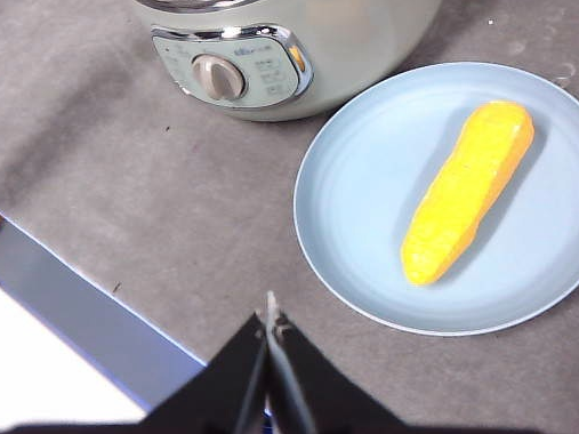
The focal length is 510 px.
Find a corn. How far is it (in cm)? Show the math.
Location: (468, 191)
Edge pixels: (413, 283), (514, 102)
Size in the image = sqrt((514 - 413)^2 + (283 - 102)^2) = 207 px
Actual size ≈ 13.2 cm
Depth = focal length * actual size / size in the image = 510 * 13.2 / 207 = 32.5 cm
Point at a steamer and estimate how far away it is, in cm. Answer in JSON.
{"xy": [352, 21], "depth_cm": 33.9}
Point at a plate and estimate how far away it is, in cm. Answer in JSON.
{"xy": [352, 205], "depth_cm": 37.4}
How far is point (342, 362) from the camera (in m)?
0.331
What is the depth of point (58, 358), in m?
0.414
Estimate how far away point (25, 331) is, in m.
0.434
